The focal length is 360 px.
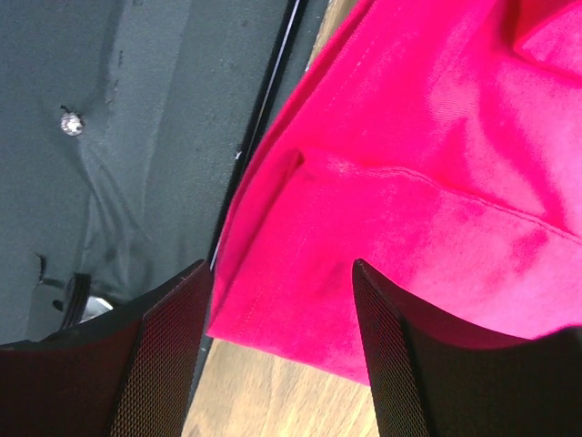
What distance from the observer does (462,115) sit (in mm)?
136

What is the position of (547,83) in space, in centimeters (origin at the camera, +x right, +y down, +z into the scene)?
(9.4, -5.1, 13.0)

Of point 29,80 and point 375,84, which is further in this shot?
point 29,80

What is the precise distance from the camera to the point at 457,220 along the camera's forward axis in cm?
14.9

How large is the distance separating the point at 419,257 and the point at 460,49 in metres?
0.08

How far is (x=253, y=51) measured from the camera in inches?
5.61

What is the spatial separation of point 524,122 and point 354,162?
0.07 meters

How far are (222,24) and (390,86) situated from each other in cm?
7.1

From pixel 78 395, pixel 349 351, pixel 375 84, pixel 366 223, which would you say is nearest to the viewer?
pixel 78 395

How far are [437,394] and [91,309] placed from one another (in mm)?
178

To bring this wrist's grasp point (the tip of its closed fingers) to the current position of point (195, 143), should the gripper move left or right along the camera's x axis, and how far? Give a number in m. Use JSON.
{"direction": "left", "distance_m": 0.037}

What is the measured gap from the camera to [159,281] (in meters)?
0.18

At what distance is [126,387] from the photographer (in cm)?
7.7

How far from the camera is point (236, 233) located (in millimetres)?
155

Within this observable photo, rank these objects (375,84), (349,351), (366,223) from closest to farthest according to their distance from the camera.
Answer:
(375,84)
(366,223)
(349,351)

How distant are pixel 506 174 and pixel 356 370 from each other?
0.11m

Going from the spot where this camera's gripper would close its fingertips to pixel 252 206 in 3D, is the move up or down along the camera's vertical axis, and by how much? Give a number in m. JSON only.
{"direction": "up", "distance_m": 0.026}

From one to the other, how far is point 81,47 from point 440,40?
14.3 centimetres

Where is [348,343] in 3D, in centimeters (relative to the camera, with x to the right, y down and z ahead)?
(2.7, 5.9, 17.1)

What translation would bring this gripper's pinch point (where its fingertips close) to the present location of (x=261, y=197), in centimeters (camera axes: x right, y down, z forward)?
(-0.7, -2.9, 0.0)

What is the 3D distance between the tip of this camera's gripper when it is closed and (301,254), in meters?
0.01

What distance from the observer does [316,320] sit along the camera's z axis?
16.8 cm

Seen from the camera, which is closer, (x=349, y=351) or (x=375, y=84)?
(x=375, y=84)

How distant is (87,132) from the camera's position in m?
0.16

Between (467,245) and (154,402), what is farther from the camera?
(467,245)

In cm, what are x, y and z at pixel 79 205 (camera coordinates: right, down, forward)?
(-10.3, -0.7, 17.0)

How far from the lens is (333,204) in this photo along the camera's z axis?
5.89 inches
